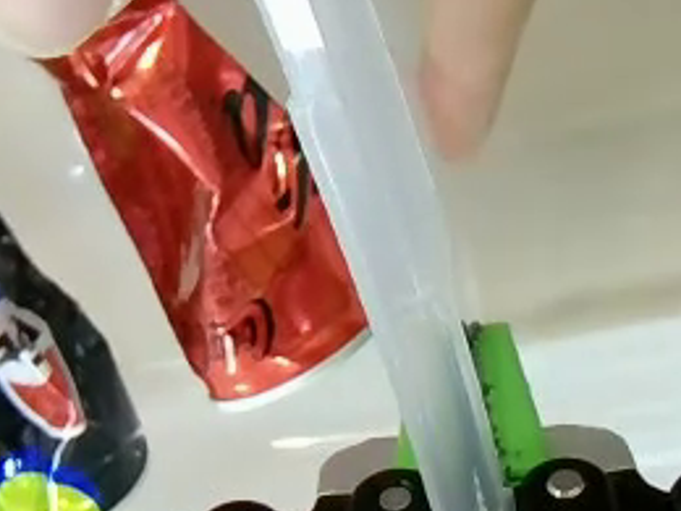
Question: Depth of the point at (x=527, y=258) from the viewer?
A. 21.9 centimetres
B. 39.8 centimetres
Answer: B. 39.8 centimetres

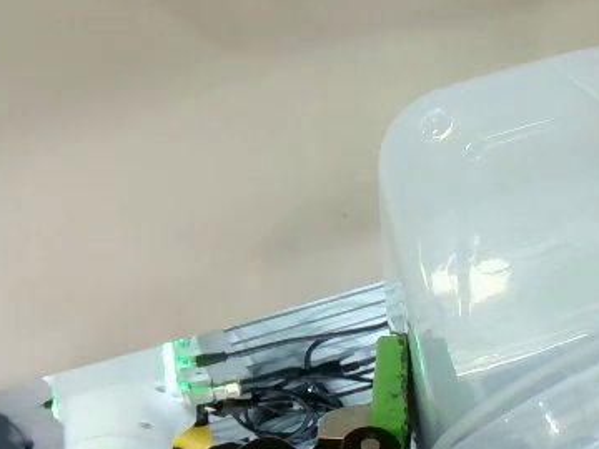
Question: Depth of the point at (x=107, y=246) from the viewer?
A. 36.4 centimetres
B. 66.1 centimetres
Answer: A. 36.4 centimetres

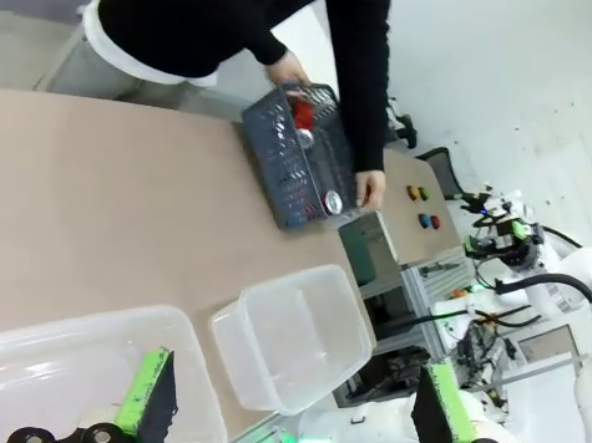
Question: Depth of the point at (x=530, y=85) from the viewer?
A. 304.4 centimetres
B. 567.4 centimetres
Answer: A. 304.4 centimetres

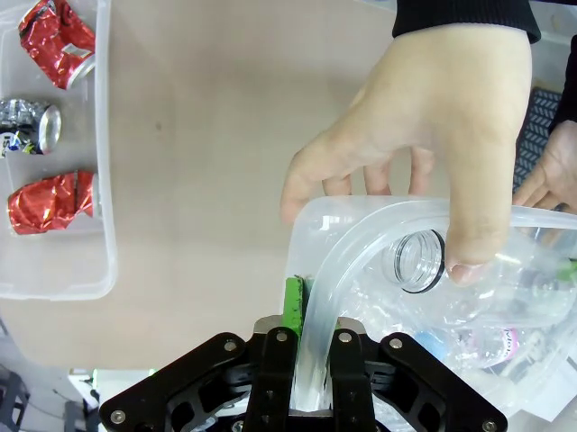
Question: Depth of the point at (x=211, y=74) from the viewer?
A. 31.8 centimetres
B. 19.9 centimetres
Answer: A. 31.8 centimetres

